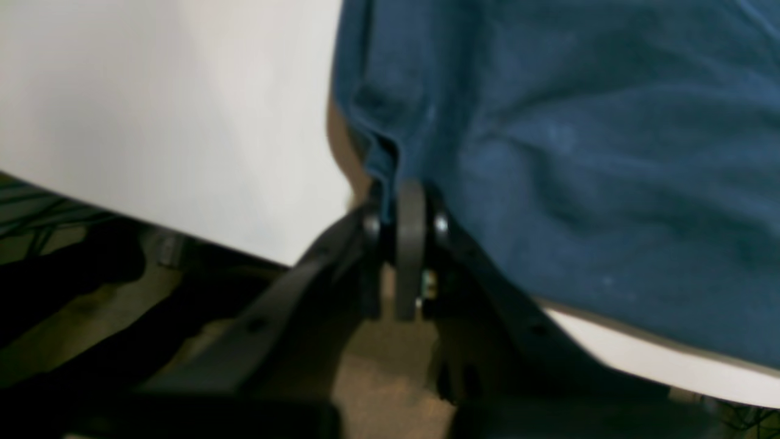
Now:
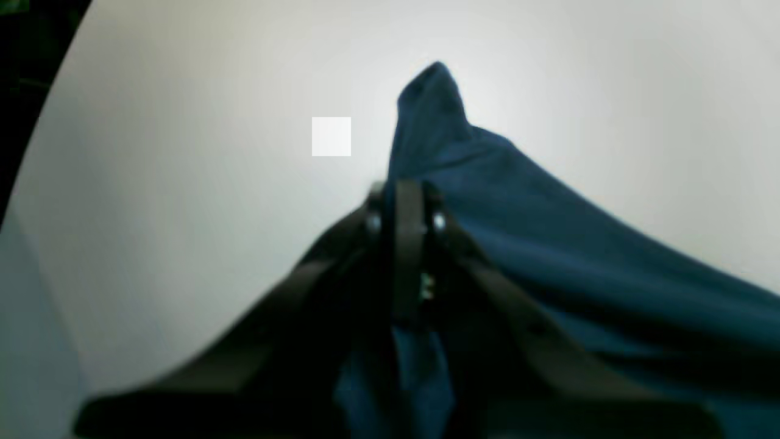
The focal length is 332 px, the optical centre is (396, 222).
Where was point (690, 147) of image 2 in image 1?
out of view
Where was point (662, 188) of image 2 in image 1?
out of view
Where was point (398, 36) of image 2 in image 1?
out of view
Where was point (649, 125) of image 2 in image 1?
out of view
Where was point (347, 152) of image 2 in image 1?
out of view
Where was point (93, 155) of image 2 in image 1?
out of view
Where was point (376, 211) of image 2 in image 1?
on the gripper
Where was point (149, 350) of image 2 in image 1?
out of view
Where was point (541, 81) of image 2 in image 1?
out of view
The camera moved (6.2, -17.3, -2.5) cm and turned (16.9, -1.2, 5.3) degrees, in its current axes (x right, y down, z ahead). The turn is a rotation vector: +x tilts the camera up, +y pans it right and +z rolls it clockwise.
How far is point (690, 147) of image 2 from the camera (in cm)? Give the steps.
Same point in image 1: out of view, so can't triangulate
Depth ≈ 18.3 cm
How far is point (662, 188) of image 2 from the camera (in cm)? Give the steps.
Same point in image 1: out of view, so can't triangulate
Depth ≈ 18.0 cm
